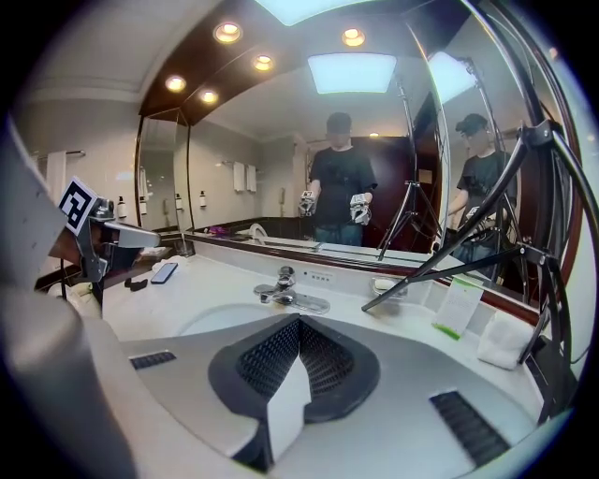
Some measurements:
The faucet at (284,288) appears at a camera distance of 39.2 cm.
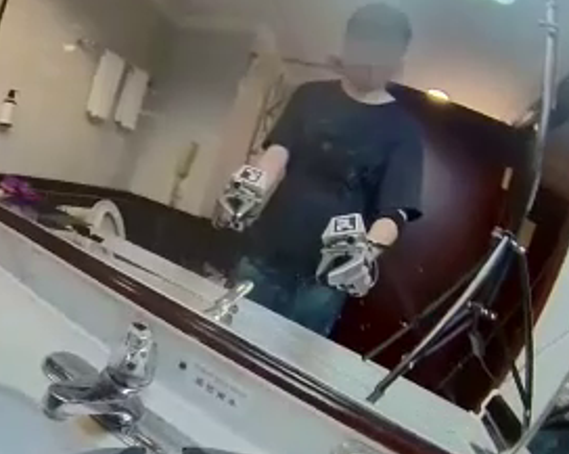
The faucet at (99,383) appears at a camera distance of 25.1 cm.
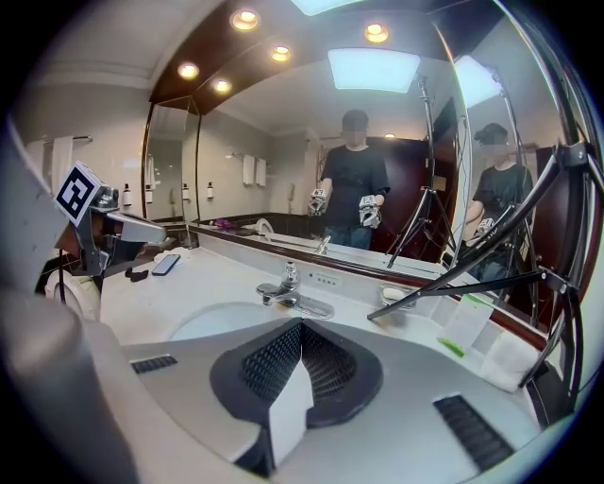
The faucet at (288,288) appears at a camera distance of 38.3 cm.
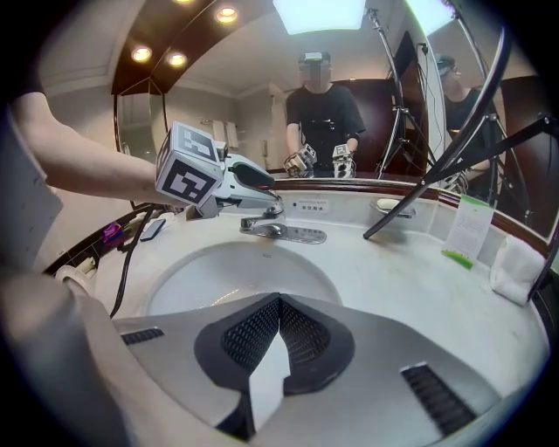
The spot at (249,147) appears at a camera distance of 184.1 cm.
